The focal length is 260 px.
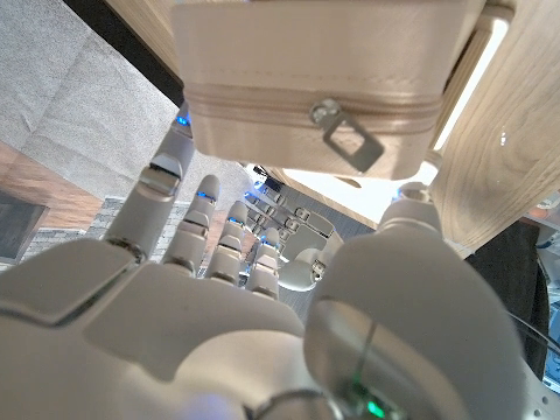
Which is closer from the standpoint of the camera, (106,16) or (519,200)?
(519,200)

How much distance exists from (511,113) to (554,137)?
0.127 feet

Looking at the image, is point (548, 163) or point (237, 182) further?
point (237, 182)

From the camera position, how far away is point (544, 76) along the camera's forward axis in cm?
19.4

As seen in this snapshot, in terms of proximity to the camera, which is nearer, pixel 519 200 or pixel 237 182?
pixel 519 200

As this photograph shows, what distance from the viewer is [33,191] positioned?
45.8 cm

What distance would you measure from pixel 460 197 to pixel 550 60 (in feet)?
0.80

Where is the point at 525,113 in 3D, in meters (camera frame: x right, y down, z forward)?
(0.202, -0.073, 0.226)

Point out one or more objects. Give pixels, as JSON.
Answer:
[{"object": "beige zippered jewelry box", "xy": [326, 58]}]

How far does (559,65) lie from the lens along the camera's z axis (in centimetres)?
18.4

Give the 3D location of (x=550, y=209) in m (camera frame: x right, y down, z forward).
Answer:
(1.260, 0.000, 1.276)

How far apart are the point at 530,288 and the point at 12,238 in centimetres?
200.6

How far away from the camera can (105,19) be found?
1.581ft

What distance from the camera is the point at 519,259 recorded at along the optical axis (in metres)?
1.37

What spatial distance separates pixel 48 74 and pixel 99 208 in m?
0.25

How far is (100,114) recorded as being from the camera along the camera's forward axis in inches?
19.72

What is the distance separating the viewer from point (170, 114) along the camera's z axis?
617mm

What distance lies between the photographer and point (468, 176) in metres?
0.34
